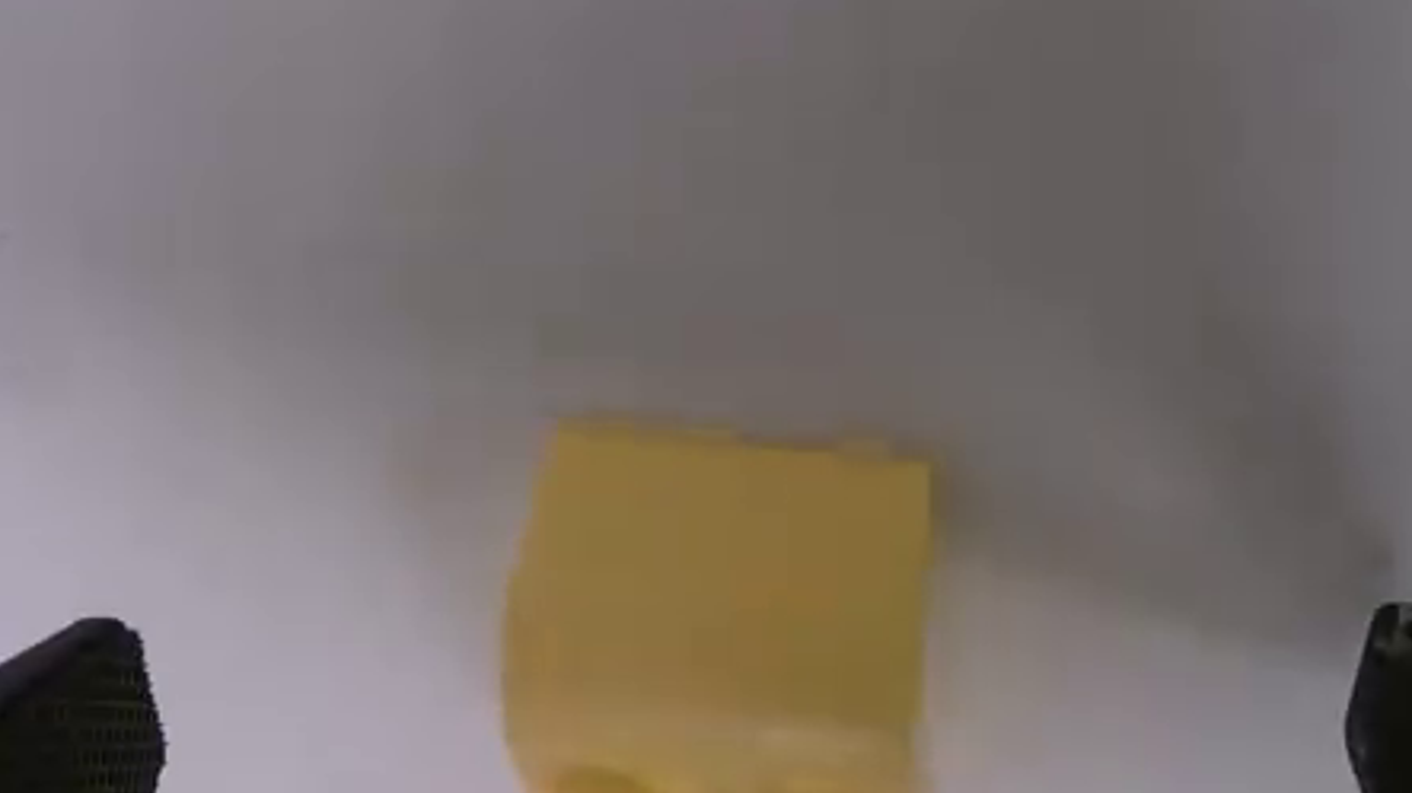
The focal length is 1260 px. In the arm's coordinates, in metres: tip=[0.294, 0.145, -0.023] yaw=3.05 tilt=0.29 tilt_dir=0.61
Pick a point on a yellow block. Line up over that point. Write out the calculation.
Yellow block: at (721, 565)
Spot straight below the gripper: (749, 685)
Error right in the picture ≈ -0.003 m
Error up in the picture ≈ 0.008 m
Picture right, in the arm's axes = (cos(yaw), sin(yaw)) = (cos(3.05), sin(3.05)) = (-0.996, 0.091)
Picture up, in the arm's axes = (-sin(yaw), cos(yaw)) = (-0.091, -0.996)
Move = error right × picture right + error up × picture up = -0.003 × (-0.996, 0.091) + 0.008 × (-0.091, -0.996) = (0.002, -0.008) m
New position = tip + move = (0.294, 0.145) + (0.002, -0.008) = (0.296, 0.137) m
Distance to move = √(0.002² + (-0.008)²) = 0.008 m
Already lined up (within 0.02 m)? 0.008 < 0.02, so yes
